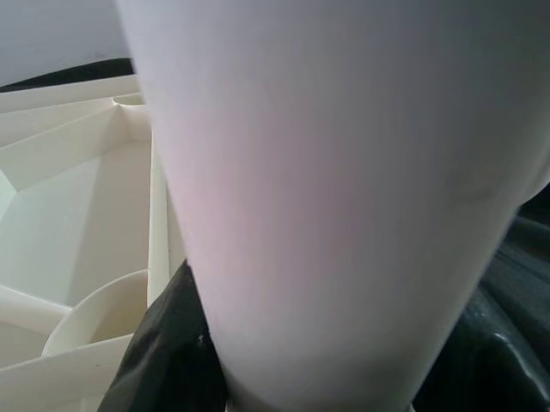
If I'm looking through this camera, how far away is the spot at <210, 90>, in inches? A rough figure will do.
Roughly 2 in.

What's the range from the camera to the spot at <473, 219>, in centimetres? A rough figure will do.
It's about 5 cm away.

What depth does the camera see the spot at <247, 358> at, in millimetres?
I'd say 58 mm.

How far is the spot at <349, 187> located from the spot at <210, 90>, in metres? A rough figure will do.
Looks like 0.02 m.

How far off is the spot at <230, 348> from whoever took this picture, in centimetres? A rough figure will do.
Close to 6 cm.

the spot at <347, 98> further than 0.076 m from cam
no

